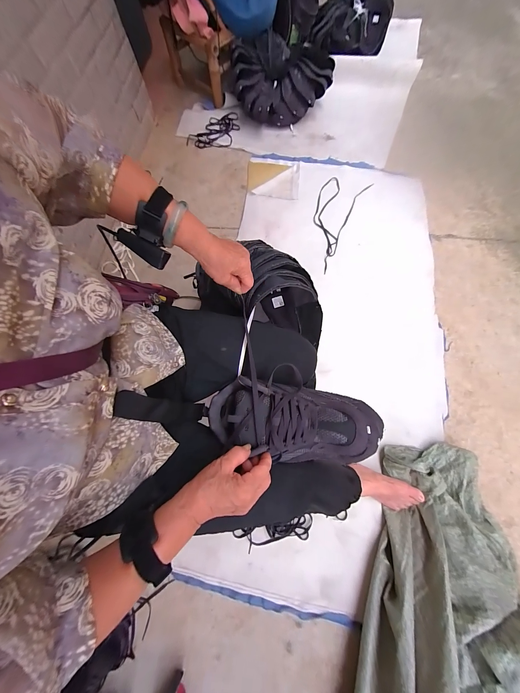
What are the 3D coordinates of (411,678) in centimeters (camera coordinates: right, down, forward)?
(30.2, 66.5, 49.0)

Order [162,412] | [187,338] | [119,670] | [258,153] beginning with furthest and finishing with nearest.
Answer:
[258,153] > [119,670] > [187,338] > [162,412]

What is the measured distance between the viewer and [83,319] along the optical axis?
0.686 ft

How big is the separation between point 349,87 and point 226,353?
1585 millimetres

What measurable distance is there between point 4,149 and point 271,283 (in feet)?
1.337

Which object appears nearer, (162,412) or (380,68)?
(162,412)

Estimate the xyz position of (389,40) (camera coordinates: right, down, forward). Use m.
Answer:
(0.691, -1.635, 1.308)

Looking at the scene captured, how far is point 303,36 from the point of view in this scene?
116.4 centimetres

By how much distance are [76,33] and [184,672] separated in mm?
1813

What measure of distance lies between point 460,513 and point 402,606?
0.262m

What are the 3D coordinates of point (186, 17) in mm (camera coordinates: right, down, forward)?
(-302, -1361, 1013)

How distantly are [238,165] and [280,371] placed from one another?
1.146 meters

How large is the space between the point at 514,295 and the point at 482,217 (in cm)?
37.1

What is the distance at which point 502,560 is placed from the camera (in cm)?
56.9

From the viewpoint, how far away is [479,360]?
2.662 ft

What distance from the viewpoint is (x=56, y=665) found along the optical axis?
195 mm

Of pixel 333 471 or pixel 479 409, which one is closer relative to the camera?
pixel 333 471

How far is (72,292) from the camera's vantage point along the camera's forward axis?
0.693 ft

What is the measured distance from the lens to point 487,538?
0.602 meters

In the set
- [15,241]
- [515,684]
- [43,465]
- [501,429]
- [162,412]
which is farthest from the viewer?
[501,429]

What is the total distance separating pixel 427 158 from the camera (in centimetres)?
107.8

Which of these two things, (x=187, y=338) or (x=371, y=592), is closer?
(x=187, y=338)

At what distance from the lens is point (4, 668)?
0.616 ft
